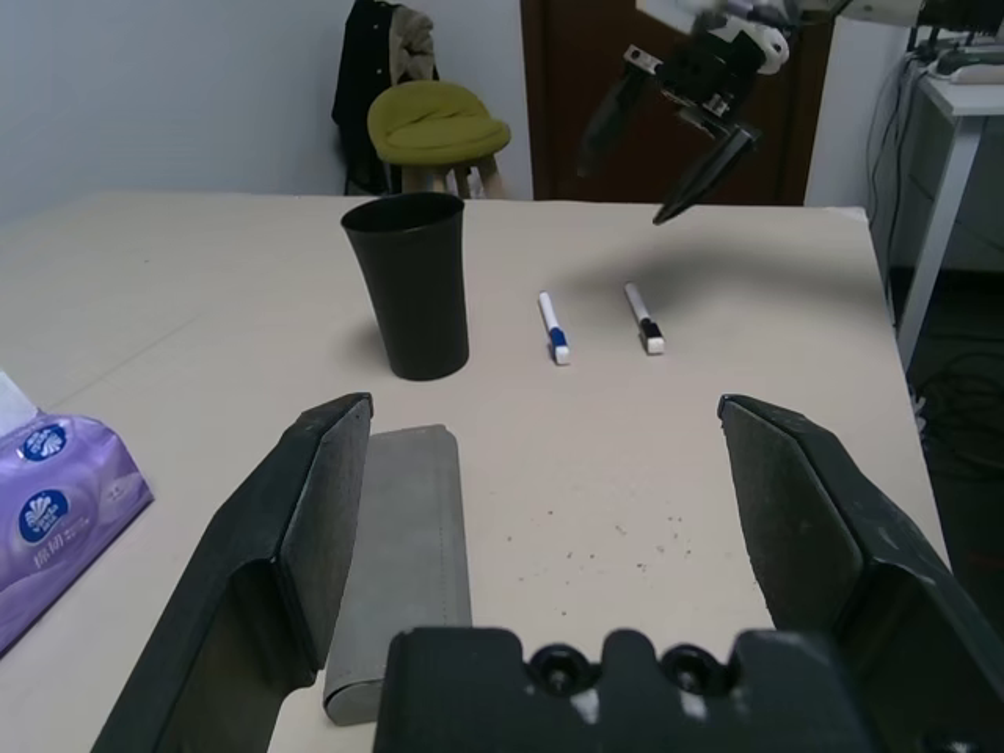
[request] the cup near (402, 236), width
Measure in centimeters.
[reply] About 6.3 centimeters.
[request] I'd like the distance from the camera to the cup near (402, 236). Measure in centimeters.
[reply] About 36.7 centimeters.
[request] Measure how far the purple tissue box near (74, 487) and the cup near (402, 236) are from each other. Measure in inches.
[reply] About 8.6 inches.
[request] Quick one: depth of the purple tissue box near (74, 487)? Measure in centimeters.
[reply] About 30.4 centimeters.
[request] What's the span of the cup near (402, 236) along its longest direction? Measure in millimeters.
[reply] About 129 millimeters.
